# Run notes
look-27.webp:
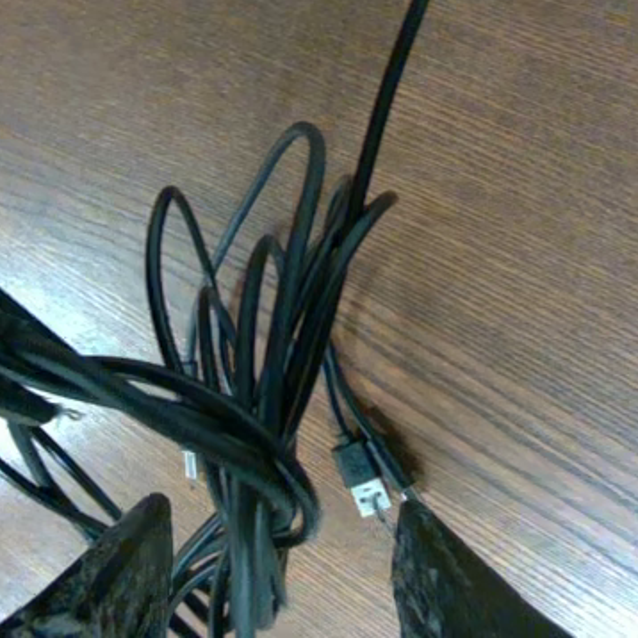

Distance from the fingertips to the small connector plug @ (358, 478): 13.9 cm.
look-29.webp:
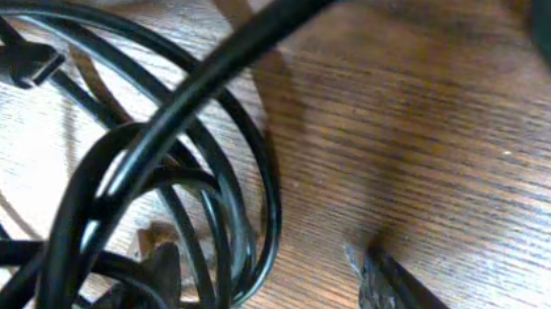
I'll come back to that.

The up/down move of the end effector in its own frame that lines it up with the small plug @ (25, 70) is 3.9 cm up.
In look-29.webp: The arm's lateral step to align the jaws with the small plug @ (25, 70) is 5.8 cm to the left.
